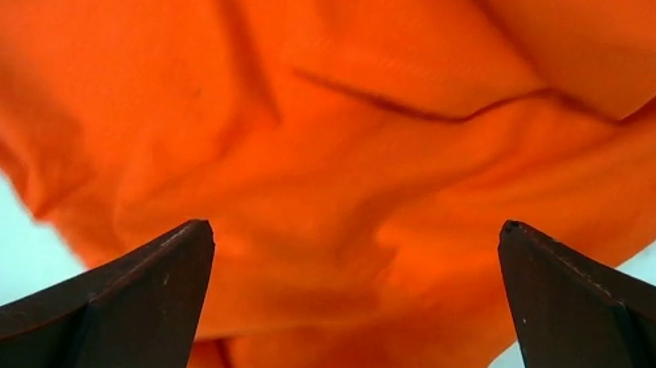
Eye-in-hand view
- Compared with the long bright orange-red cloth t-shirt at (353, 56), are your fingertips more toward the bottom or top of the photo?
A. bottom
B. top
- A.
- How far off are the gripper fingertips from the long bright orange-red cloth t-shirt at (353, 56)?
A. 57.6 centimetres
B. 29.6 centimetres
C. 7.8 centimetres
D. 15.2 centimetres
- C.
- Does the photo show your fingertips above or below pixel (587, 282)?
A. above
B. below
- A.
